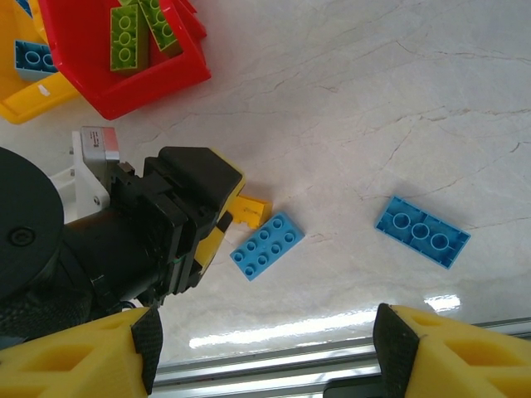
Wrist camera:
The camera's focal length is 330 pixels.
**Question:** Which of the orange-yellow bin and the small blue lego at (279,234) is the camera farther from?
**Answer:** orange-yellow bin

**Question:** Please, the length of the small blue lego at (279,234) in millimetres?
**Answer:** 65

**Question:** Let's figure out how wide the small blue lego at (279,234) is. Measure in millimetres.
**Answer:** 30

